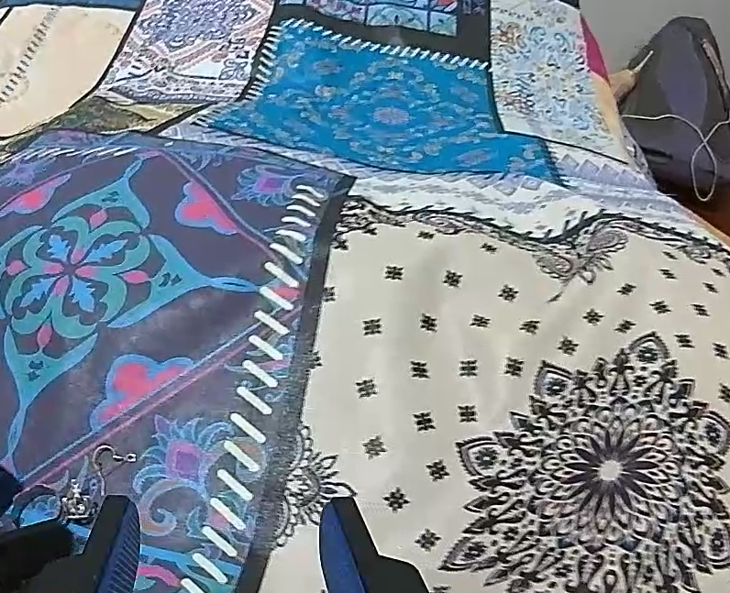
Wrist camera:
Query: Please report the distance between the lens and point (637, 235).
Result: Maybe 225 mm.
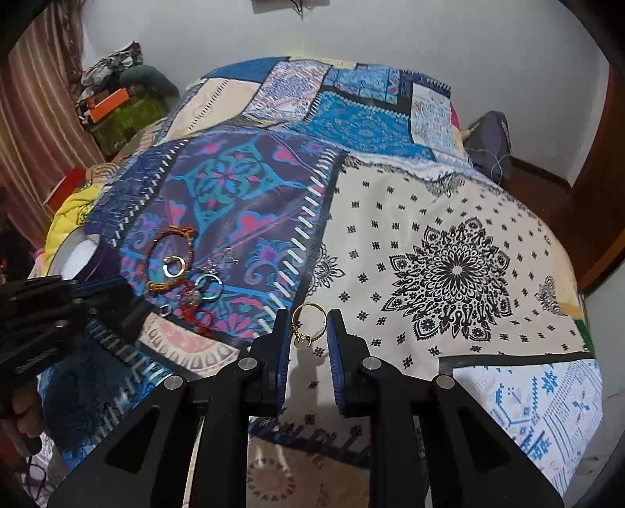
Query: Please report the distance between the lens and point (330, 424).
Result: Maybe 96 mm.
